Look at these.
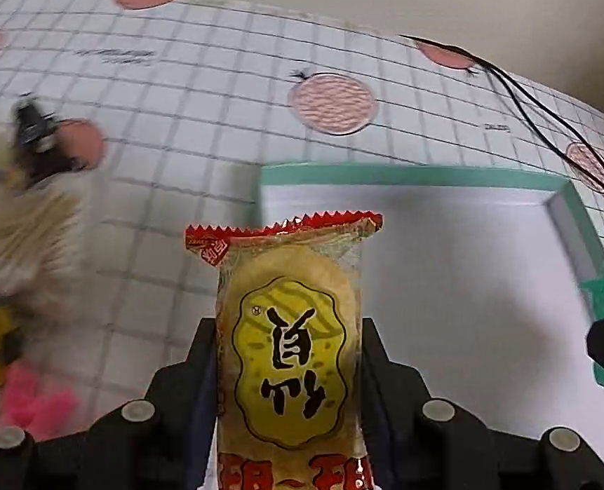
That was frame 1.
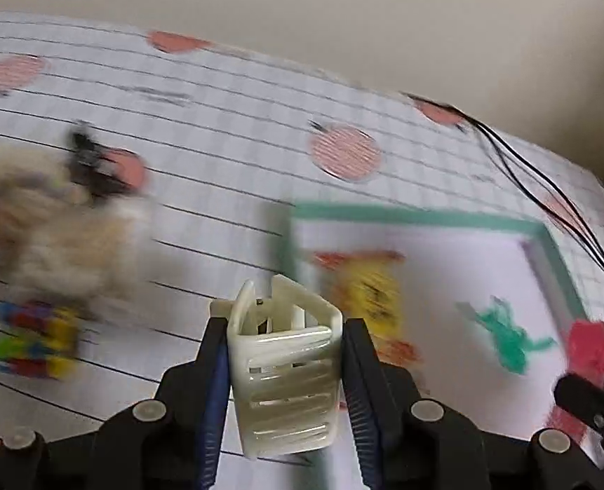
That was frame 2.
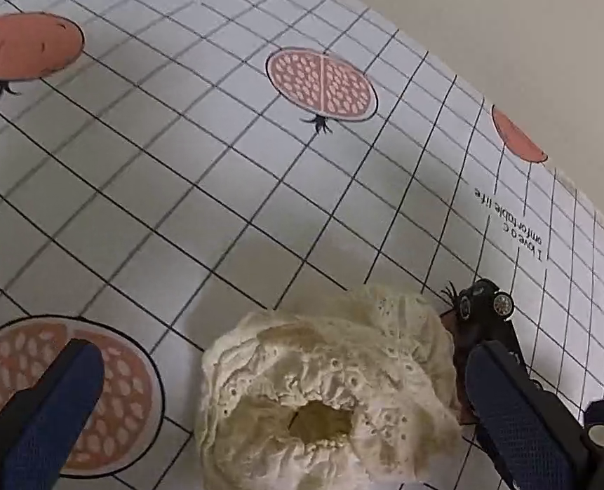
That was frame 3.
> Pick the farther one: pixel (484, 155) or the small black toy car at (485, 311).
Pixel (484, 155)
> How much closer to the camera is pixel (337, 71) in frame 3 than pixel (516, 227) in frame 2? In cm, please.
7.4 centimetres
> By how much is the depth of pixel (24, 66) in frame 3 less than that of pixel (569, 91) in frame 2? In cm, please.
28.2 centimetres
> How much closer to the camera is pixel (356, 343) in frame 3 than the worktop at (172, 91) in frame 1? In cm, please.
14.8 centimetres
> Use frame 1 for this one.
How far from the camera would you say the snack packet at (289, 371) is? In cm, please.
About 10.0 centimetres
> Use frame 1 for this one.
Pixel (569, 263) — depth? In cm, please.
About 26.8 centimetres
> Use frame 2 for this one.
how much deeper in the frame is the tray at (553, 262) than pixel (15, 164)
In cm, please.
About 8.9 centimetres
